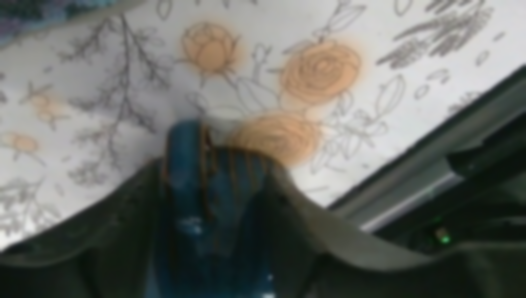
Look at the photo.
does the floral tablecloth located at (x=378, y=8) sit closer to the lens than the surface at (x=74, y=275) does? No.
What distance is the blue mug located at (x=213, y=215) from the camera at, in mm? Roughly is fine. 142
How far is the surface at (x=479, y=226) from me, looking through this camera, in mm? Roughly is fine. 206
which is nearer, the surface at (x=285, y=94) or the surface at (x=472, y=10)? surface at (x=472, y=10)
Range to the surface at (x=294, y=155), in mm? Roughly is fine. 179
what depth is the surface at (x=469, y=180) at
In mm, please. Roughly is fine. 206
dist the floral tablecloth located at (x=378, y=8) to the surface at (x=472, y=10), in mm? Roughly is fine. 29
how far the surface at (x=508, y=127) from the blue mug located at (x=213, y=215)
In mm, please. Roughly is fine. 133
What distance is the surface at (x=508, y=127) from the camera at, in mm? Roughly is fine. 184
